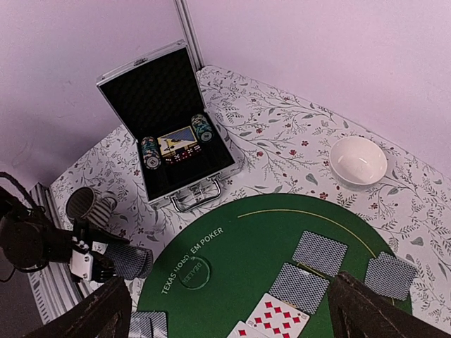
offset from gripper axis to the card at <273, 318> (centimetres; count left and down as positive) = -7, 27
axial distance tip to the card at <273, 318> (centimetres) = 13
